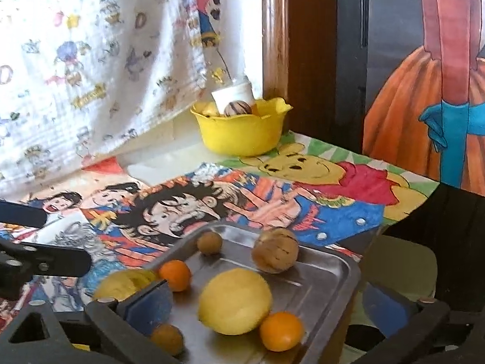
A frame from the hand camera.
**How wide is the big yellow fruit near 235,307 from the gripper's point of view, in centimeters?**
5 centimeters

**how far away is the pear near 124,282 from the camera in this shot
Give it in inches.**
I'd estimate 10 inches.

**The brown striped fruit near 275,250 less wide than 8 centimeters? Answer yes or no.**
Yes

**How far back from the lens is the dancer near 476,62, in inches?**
Roughly 23 inches.

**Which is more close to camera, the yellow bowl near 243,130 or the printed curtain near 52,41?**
The printed curtain is closest.

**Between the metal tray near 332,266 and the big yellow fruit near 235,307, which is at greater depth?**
The metal tray is further away.

